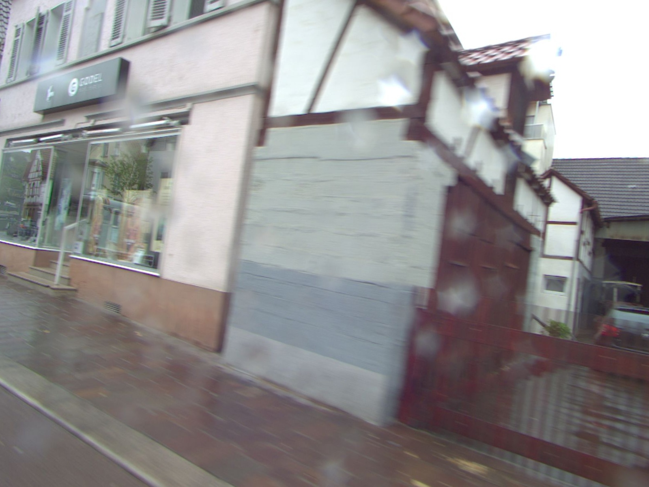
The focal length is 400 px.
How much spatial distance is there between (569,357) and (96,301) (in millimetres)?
10566

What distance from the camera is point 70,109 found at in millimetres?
8772

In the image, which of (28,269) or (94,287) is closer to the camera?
(94,287)

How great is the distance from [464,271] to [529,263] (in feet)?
13.5

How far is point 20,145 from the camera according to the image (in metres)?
10.2

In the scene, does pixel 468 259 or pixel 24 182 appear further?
pixel 24 182

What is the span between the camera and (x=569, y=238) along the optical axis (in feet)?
44.4

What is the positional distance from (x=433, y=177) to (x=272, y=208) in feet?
6.11

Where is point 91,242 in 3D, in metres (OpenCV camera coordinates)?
(-4.85, -0.02, 8.66)

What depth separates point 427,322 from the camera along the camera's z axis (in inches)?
152

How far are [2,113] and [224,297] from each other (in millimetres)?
9993

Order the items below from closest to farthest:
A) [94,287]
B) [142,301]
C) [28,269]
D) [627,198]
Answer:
[142,301], [94,287], [28,269], [627,198]

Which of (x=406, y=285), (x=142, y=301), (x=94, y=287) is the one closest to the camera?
(x=406, y=285)

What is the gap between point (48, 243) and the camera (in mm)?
10633

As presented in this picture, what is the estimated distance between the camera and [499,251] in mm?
6336

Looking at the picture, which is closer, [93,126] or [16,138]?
[93,126]

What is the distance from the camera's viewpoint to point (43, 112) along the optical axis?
9.44 meters

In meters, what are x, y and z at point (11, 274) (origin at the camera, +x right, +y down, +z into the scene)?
(-6.93, 0.66, 9.33)

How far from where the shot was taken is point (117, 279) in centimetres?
686

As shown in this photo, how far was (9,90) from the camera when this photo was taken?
435 inches

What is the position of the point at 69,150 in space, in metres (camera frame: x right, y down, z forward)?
(-5.56, -1.95, 9.20)

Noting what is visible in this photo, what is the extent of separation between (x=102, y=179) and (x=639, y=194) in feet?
82.5

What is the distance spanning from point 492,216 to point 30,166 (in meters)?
11.6
